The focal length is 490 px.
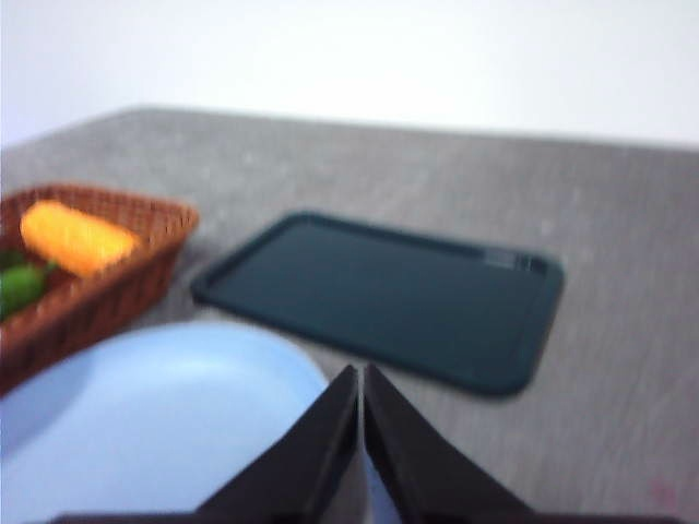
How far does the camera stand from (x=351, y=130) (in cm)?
79.3

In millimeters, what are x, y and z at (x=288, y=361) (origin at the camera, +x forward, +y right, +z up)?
(299, -43, -61)

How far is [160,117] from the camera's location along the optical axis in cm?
92.4

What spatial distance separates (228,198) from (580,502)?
0.469 meters

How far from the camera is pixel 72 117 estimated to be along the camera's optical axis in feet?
3.661

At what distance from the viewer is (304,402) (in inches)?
11.13

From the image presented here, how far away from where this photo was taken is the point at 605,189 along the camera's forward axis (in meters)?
0.541

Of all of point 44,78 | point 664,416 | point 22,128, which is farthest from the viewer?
point 22,128

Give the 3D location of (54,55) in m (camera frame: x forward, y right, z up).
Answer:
(1.047, -0.645, 0.436)

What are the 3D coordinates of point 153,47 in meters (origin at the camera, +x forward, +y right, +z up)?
(0.937, -0.388, 0.403)

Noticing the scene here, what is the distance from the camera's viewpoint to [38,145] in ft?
2.643

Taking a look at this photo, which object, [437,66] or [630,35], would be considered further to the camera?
[437,66]

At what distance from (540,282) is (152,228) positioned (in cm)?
31.8

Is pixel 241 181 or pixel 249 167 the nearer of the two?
pixel 241 181

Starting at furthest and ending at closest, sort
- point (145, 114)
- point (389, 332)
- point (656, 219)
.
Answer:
point (145, 114) > point (656, 219) > point (389, 332)

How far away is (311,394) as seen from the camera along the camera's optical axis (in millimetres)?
280

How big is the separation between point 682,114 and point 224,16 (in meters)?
0.711

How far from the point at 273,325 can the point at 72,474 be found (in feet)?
0.484

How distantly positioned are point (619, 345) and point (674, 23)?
18.65 inches

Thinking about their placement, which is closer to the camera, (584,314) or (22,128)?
(584,314)

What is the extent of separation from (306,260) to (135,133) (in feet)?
1.870

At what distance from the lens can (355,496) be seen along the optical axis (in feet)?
0.794

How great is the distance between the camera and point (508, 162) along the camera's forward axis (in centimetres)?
63.1
